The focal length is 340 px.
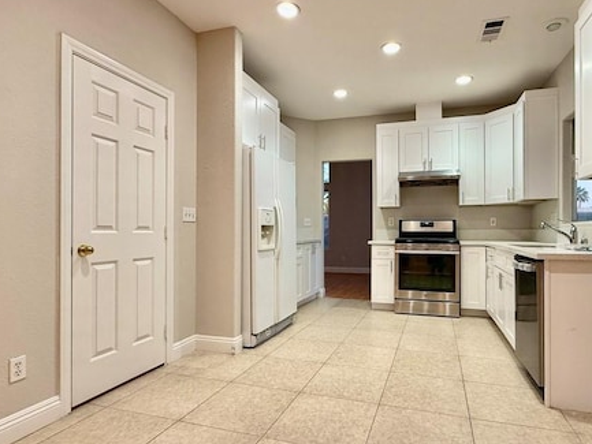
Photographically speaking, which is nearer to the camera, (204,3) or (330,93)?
(204,3)

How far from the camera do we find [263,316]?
3138 mm

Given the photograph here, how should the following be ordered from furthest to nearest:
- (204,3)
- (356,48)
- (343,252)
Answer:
(343,252) > (356,48) > (204,3)

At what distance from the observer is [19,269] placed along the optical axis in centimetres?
184

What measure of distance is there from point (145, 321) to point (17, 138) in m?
1.37

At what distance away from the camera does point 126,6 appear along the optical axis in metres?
2.48

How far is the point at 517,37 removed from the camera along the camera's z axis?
285cm

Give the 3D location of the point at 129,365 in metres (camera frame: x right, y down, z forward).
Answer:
(-1.11, 0.97, 2.43)

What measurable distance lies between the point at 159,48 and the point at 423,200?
357 centimetres

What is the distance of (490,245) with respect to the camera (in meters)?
3.54

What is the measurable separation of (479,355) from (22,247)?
312 cm

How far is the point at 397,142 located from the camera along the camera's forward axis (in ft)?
14.8

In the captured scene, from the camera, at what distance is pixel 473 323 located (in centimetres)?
363

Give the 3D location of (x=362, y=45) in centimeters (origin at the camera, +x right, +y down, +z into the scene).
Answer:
(64, -163, 317)

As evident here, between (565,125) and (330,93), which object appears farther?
(330,93)

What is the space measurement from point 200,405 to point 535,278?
217 centimetres

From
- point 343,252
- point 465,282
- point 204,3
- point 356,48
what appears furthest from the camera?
point 343,252

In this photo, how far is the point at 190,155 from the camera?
3016 millimetres

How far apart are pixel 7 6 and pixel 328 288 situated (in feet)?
17.2

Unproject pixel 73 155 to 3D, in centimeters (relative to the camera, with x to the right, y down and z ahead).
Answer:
(-124, -38, 211)

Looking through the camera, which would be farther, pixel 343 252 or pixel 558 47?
pixel 343 252

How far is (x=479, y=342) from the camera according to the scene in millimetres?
2989

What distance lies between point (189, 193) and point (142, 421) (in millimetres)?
1695
